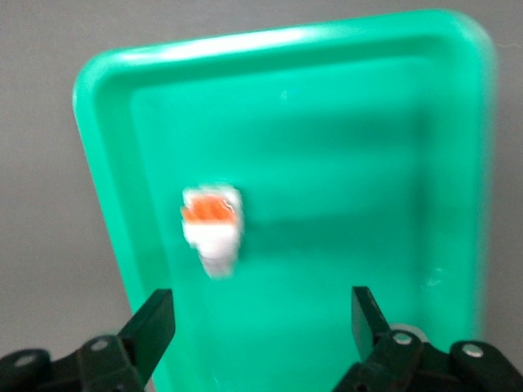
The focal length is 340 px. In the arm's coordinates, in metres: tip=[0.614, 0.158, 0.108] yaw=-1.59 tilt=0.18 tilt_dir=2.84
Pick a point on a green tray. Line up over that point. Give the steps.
Green tray: pixel (346, 127)
Spot straight below the gripper: (279, 226)
Gap right in the picture ≈ 0.051 m
Gap up in the picture ≈ 0.077 m
Picture right, in the arm's axes = (cos(yaw), sin(yaw)) = (cos(-1.59), sin(-1.59)) = (-0.019, -1.000)
Picture up, in the arm's axes = (-sin(yaw), cos(yaw)) = (1.000, -0.019)
Move = gap right · picture right + gap up · picture up = 0.051 · (-0.019, -1.000) + 0.077 · (1.000, -0.019) = (0.076, -0.052) m
New position = tip + move = (0.614, 0.158) + (0.076, -0.052) = (0.690, 0.106) m
Length of the move = √(0.076² + (-0.052)²) = 0.092 m
Lined up to begin with (within 0.02 m)? 0.092 ≥ 0.02, so no
